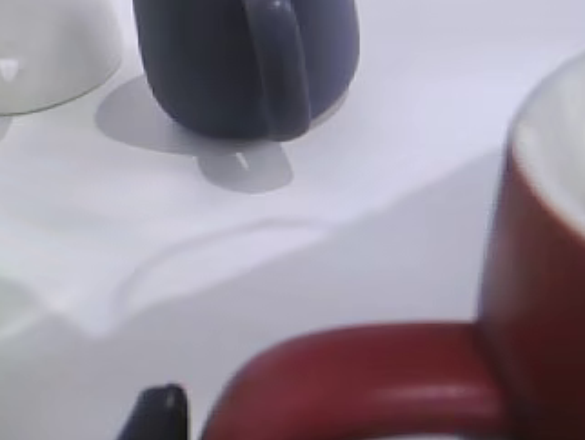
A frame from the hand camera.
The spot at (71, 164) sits 14 inches from the camera.
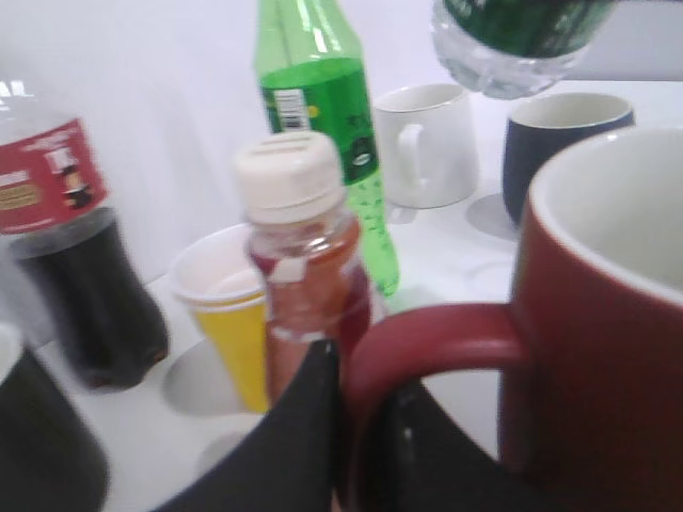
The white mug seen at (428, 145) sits 17 inches from the camera.
